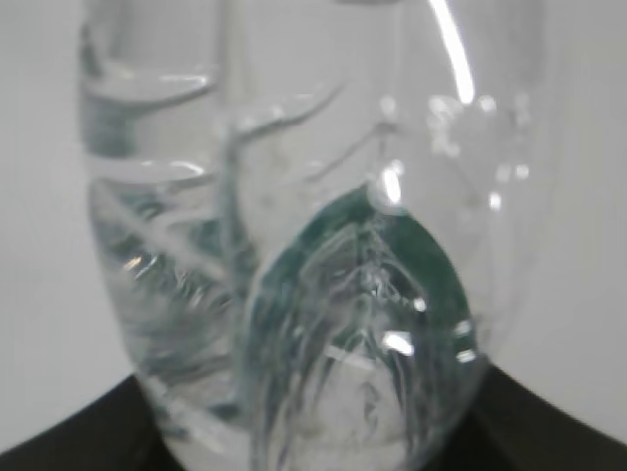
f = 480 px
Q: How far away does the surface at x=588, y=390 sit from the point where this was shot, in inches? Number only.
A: 13
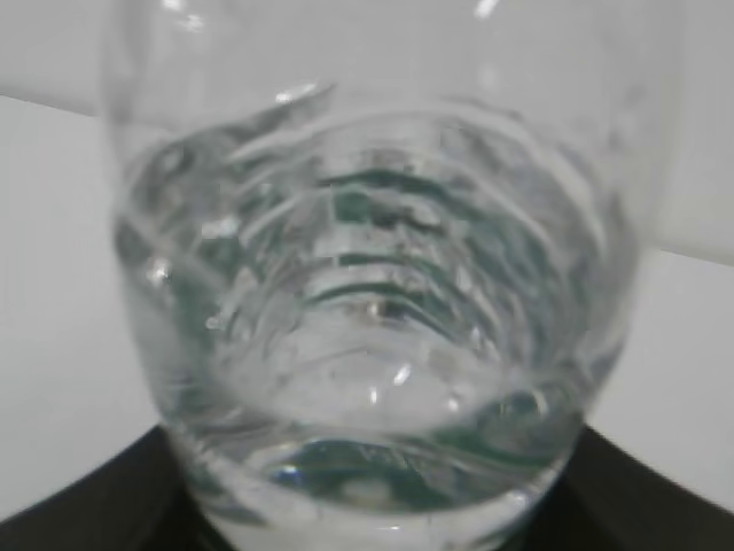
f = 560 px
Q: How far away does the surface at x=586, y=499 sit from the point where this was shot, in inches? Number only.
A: 3
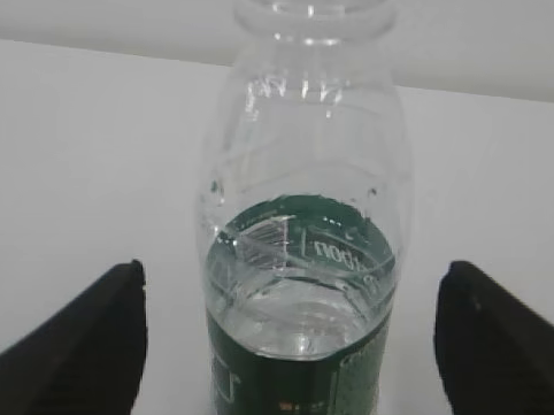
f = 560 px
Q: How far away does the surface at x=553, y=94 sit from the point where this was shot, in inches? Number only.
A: 17
